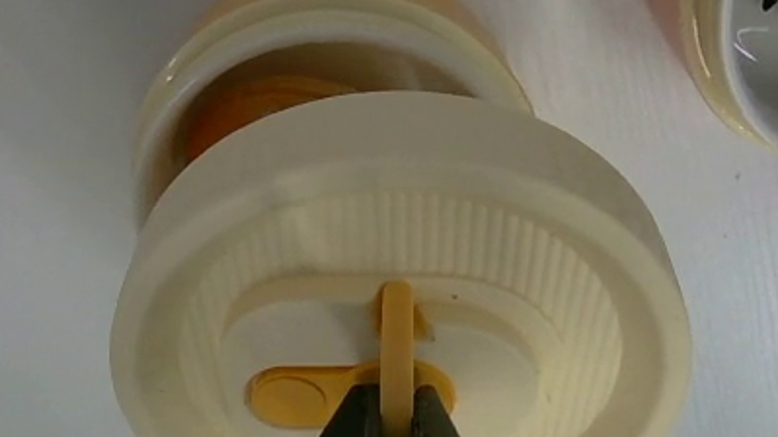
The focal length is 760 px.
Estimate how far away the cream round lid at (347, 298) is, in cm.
13.6
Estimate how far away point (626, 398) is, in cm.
15.7
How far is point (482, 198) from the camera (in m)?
0.123
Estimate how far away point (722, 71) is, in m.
0.183
